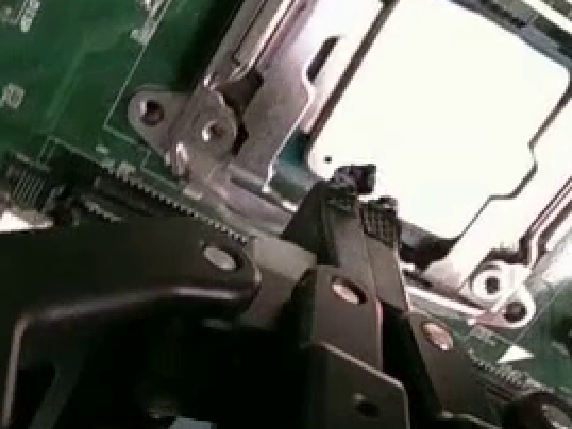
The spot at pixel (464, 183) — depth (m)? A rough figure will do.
That's 0.17 m.
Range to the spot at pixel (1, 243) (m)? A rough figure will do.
Around 0.09 m.
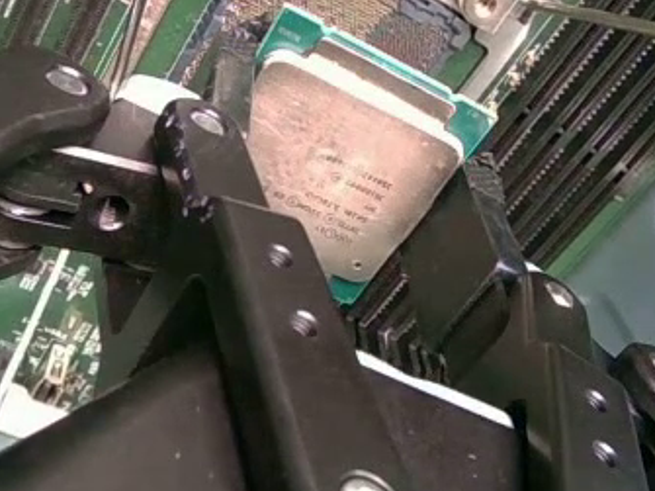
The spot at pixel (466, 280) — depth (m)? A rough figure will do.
That's 0.13 m.
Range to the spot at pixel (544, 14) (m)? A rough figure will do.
Around 0.17 m.
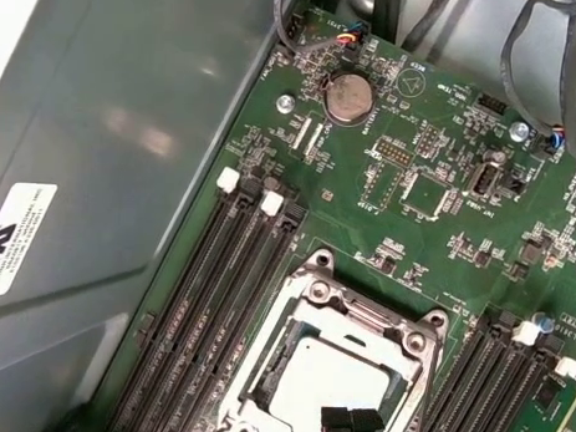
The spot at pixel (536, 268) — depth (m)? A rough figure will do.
That's 0.20 m.
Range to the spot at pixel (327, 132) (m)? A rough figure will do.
Around 0.21 m.
